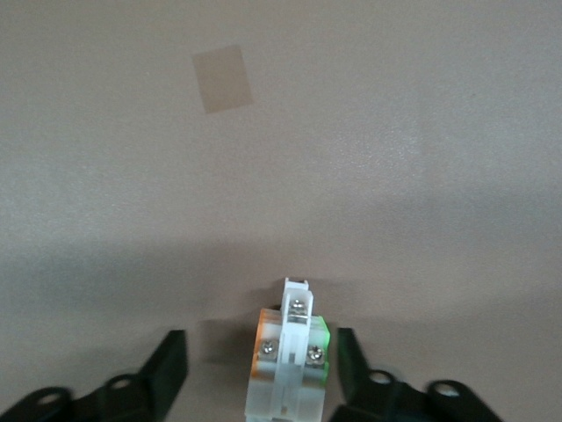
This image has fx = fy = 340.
How much is the distance from the spot located at 289,369 to pixel 315,363?
approx. 1 cm

Find the depth of pixel 298,106.
approx. 16 cm

Tell me the distance from the viewpoint to pixel 74,374.
approx. 16 cm

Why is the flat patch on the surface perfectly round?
It isn't round; it's four-sided.

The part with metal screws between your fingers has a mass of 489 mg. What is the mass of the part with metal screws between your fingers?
Its mass is 489 mg.

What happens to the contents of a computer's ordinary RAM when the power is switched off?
The contents are lost, because ordinary RAM needs power to keep its data.

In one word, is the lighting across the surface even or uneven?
Uneven

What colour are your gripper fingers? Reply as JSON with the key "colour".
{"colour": "black"}

How far does the camera sit from the spot located at 289,369?
approx. 13 cm

